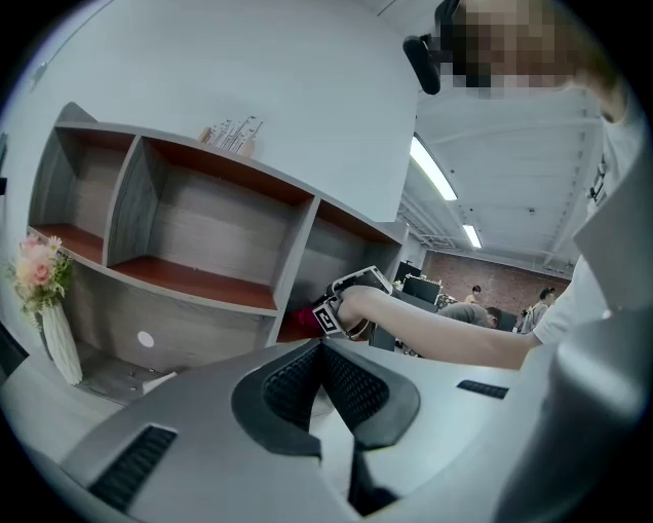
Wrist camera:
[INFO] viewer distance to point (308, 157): 35.5 cm
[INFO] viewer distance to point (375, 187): 46.8 cm
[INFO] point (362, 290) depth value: 25.9 cm
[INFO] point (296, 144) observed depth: 33.4 cm
